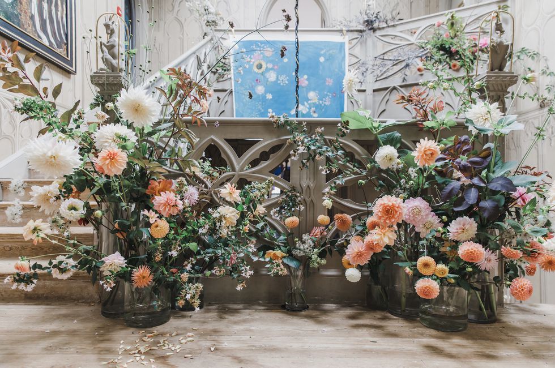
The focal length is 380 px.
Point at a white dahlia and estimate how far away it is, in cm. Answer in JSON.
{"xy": [52, 156], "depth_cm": 143.5}
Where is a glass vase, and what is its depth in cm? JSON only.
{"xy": [482, 300], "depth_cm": 186.5}
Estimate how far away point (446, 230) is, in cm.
168.5
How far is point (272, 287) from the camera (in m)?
2.08
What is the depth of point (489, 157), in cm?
166.9
